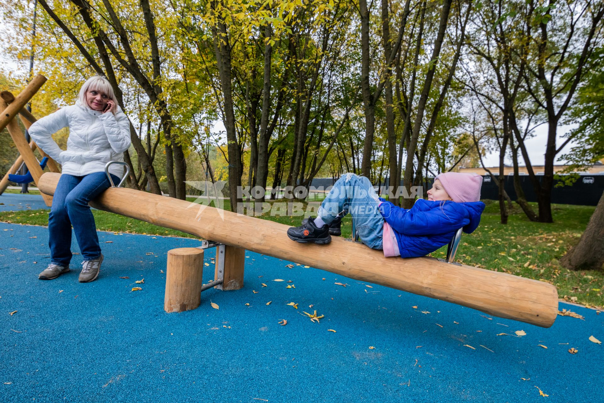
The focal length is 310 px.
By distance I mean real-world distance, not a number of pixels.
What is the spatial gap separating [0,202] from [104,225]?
740 centimetres

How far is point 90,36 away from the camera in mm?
8766

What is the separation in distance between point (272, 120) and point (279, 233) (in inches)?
482

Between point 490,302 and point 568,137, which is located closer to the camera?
point 490,302

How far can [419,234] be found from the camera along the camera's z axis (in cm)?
244

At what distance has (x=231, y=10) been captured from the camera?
6.57 metres

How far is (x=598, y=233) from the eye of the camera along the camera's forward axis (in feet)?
16.0

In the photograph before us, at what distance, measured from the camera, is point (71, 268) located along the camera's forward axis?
12.4 feet

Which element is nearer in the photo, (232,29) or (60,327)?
(60,327)

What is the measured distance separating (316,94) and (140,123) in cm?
784

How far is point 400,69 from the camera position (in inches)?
388

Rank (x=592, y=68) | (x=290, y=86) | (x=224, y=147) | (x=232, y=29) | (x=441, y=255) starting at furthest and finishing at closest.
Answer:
1. (x=224, y=147)
2. (x=290, y=86)
3. (x=592, y=68)
4. (x=232, y=29)
5. (x=441, y=255)

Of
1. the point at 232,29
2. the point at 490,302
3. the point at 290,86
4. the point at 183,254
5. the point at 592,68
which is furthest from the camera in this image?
the point at 290,86

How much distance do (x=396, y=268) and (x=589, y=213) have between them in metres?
14.8

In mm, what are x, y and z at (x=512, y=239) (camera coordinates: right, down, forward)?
(5255, 946, 7730)

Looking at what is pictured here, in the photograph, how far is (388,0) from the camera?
10.4 meters

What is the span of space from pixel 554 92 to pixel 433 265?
13943mm

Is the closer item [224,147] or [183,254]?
[183,254]

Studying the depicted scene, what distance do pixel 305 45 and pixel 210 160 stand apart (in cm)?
1236

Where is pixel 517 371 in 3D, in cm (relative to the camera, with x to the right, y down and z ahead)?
(167, 131, 239)

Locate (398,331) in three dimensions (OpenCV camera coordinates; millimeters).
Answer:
(892, 1204, 2875)

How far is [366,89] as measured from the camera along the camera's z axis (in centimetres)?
746

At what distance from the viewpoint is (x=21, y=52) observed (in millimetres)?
11438
